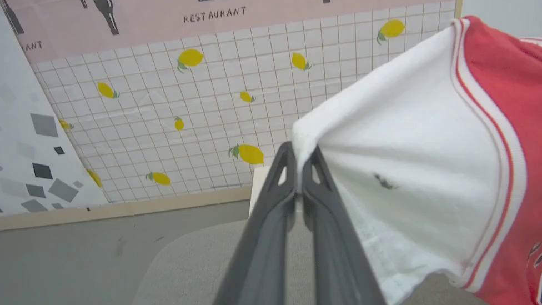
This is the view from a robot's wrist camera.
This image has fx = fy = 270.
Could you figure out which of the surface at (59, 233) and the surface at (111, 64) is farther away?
The farther one is the surface at (59, 233).

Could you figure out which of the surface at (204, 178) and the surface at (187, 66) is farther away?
The farther one is the surface at (204, 178).

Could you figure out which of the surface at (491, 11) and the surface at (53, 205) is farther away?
The farther one is the surface at (53, 205).

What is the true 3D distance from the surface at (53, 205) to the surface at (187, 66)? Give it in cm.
It comes to 81.8 cm.

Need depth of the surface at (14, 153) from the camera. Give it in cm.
Roughly 95.9 cm from the viewpoint.

